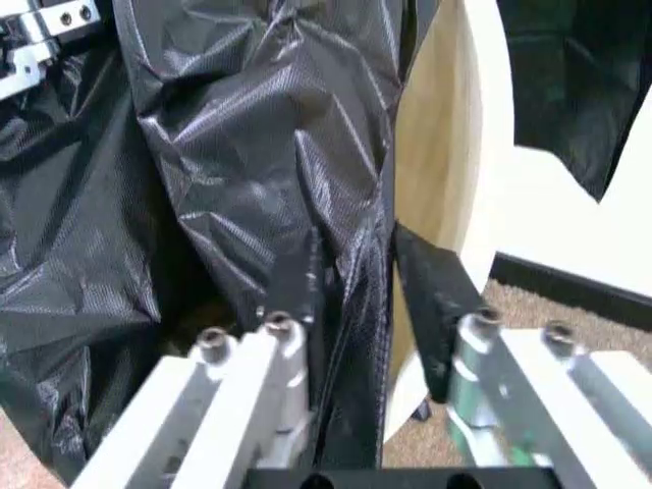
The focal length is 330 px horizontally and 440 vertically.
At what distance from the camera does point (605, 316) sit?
533 mm

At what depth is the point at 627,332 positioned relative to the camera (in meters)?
0.52

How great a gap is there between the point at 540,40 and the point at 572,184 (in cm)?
16.9

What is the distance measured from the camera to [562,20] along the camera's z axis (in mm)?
359

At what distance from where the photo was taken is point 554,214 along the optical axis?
0.49 metres

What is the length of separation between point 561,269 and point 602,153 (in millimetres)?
214

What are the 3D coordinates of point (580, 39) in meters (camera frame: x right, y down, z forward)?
(0.279, -0.169, 0.355)

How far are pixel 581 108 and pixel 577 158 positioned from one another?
4.9cm

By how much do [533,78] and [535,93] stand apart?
0.60 inches

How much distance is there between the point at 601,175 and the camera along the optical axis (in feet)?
1.23

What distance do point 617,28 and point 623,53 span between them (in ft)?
0.06

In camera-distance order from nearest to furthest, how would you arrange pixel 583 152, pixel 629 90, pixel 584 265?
pixel 629 90 → pixel 583 152 → pixel 584 265

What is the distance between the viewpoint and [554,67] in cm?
38.8

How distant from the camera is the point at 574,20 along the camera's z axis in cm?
35.5

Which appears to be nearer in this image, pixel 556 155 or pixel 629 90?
pixel 629 90

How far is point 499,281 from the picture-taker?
60.6 cm

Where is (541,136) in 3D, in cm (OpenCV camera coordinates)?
(29.2, -11.1, 43.7)

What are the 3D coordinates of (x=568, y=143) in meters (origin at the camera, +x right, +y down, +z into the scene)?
(0.309, -0.098, 0.412)

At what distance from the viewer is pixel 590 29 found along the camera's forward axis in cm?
34.0

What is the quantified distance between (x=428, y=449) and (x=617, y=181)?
0.37m

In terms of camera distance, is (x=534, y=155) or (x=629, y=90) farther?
(x=534, y=155)

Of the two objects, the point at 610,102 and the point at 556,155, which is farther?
the point at 556,155

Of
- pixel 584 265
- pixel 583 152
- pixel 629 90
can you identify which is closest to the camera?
pixel 629 90
